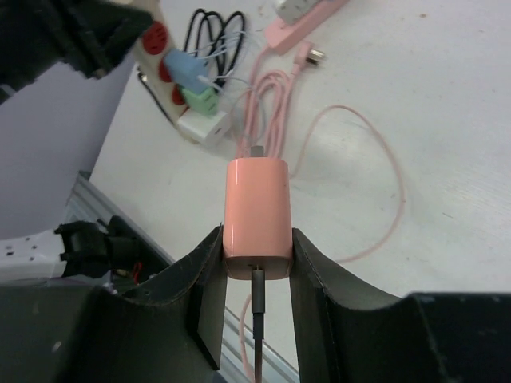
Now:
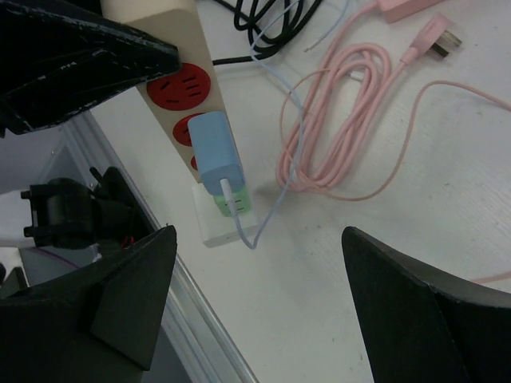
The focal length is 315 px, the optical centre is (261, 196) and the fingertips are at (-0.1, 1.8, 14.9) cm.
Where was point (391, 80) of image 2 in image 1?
[290, 87]
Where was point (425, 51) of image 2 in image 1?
[304, 64]
